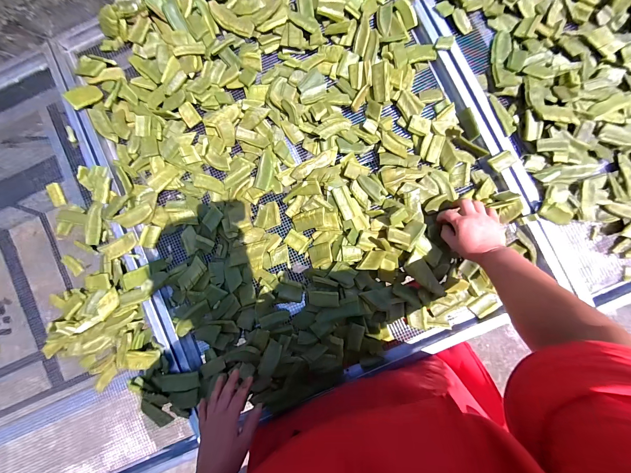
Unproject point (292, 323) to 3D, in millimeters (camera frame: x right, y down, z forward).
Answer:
(-48, 179, 549)

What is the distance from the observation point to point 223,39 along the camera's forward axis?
1.806 feet

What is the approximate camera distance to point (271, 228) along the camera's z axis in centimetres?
56.4

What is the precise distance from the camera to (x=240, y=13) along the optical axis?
21.54 inches

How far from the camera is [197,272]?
54.4 centimetres

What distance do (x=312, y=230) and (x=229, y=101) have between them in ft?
1.050

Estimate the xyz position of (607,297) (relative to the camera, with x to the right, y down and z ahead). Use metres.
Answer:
(0.559, 0.118, 0.512)

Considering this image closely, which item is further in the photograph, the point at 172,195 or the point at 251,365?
the point at 172,195

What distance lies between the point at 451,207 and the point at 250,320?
0.451 m

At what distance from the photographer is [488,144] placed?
52.6 cm

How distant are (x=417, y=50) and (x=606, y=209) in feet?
1.550

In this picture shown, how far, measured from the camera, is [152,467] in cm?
48.9

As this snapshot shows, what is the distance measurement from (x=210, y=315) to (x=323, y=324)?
0.230 metres

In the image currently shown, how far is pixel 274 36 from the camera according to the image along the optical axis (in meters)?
0.551

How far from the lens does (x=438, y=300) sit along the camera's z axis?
20.27 inches

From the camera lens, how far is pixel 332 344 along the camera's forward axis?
20.63 inches

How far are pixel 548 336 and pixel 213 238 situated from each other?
55.2cm

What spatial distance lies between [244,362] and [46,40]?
721 mm

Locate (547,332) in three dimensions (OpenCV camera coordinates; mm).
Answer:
(260, 108, 299)
